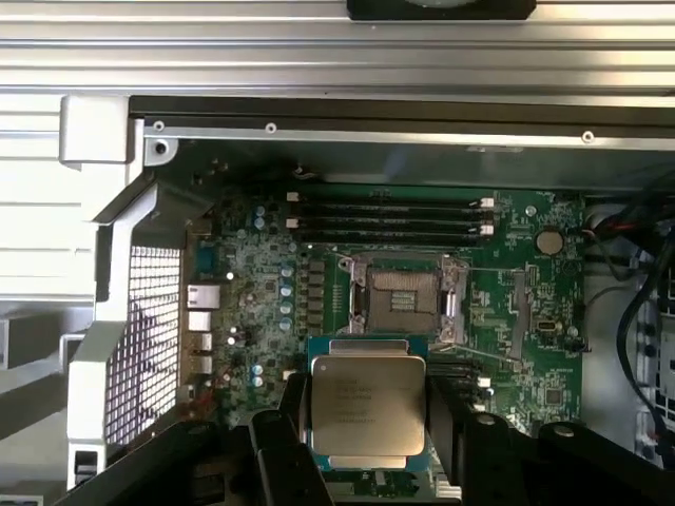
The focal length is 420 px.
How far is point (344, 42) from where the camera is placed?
35.7 centimetres

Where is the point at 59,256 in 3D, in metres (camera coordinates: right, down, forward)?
(-0.239, -0.001, 0.354)

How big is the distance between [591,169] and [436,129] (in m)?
0.14

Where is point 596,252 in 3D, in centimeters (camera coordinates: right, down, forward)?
(21.7, -0.4, 34.3)

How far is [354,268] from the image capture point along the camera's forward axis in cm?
32.5

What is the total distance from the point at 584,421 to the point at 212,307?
313mm

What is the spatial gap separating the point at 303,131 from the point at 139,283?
13.2 centimetres

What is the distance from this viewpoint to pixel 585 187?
1.005 ft

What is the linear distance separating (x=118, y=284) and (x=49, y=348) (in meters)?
0.21

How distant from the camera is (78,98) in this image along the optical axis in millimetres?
185

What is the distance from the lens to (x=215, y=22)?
362 mm

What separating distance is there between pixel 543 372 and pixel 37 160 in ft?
1.51

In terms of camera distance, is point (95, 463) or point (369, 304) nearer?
point (95, 463)

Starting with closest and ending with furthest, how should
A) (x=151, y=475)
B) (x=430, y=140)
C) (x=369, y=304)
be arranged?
(x=151, y=475), (x=430, y=140), (x=369, y=304)

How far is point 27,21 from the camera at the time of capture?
0.37 metres

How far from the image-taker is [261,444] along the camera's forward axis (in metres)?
0.09

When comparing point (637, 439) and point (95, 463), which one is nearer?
point (95, 463)

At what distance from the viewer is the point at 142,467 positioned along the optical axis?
82 millimetres

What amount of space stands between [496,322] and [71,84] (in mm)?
412

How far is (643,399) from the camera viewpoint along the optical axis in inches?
11.61

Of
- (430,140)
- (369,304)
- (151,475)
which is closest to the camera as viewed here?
(151,475)

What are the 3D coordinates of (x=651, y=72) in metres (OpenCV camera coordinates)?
(0.268, -0.158, 0.350)
